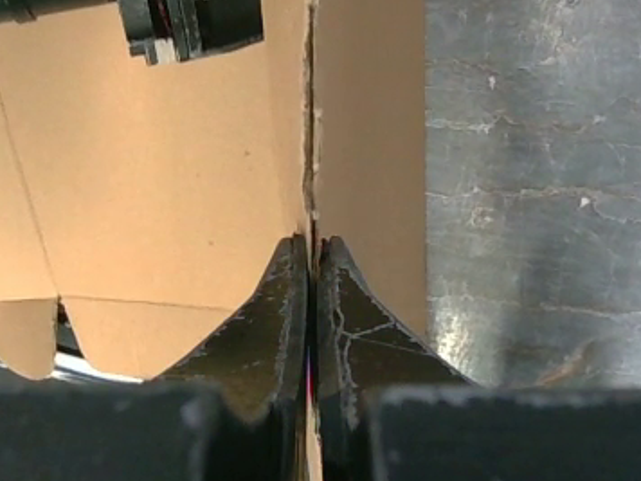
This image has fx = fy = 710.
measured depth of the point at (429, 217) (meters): 0.380
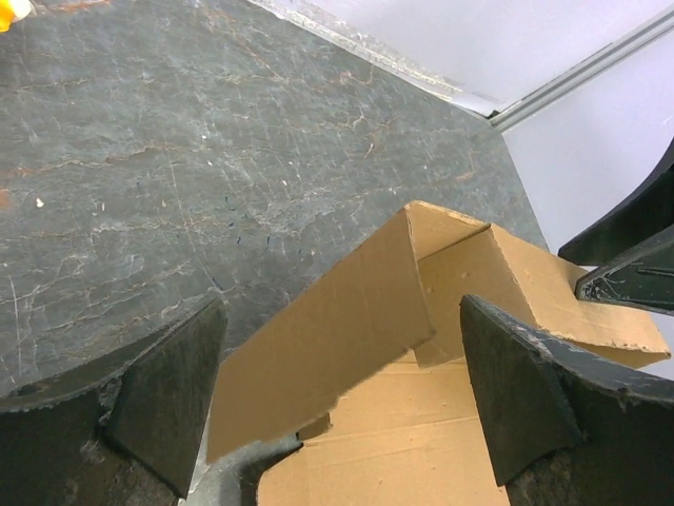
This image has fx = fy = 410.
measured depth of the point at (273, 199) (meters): 0.360
